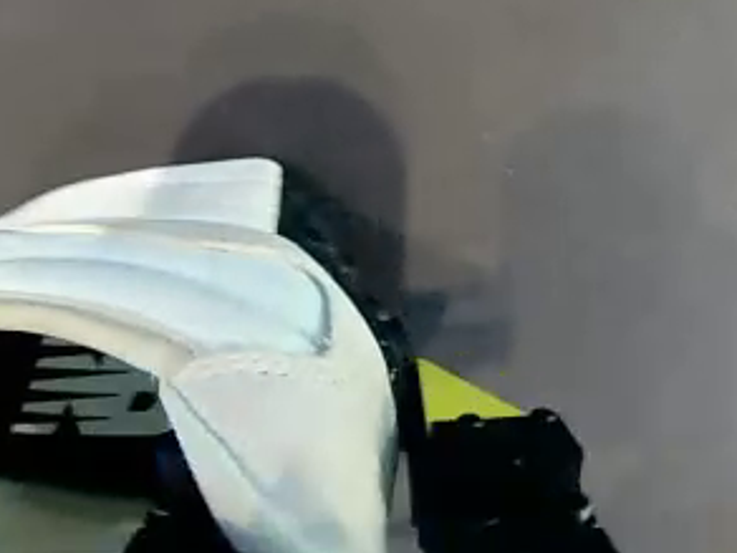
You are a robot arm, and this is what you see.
The padded heel collar near (291, 385) has a depth from the camera of 72 mm.
From the camera's viewpoint, the farther of the point at (710, 170) and the point at (241, 21) is the point at (710, 170).
Measured point to point, the padded heel collar near (291, 385) and the point at (425, 165) are 104 mm apart.
The camera's distance to the point at (629, 193) comes out to 172 mm.
The estimated depth of the point at (561, 167) from the camera is 166 mm.
Judging by eye, the point at (36, 102) is 137 mm from the camera.
In this image, the depth of the point at (564, 273) is roughly 175 mm.
